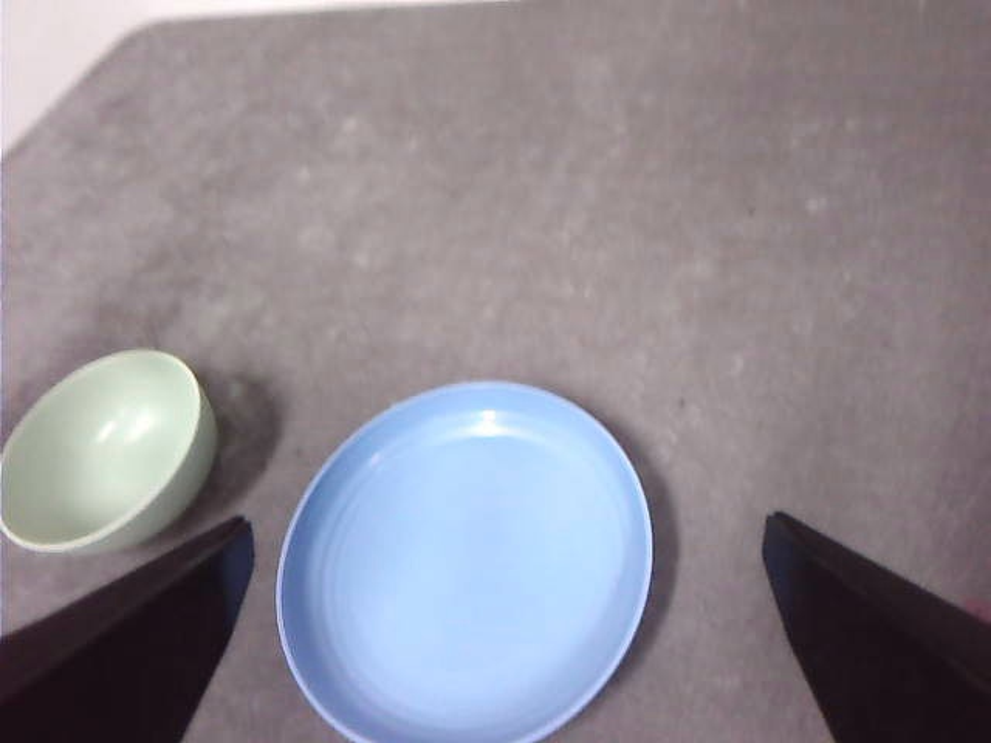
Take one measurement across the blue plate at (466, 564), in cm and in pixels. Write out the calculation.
Real size ≈ 19.6 cm
Opposite edges: (281, 562), (651, 562)
Size in the image = 651 - 281 = 370 px
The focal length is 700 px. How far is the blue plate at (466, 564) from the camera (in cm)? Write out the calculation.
Depth = focal length · real size / size in the image = 700 · 19.6 / 370 = 37.1 cm
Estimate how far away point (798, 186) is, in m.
0.483
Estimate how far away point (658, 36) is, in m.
0.619
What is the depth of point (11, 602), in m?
0.442
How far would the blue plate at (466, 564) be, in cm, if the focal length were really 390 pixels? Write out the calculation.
Depth = focal length · real size / size in the image = 390 · 19.6 / 370 = 20.7 cm
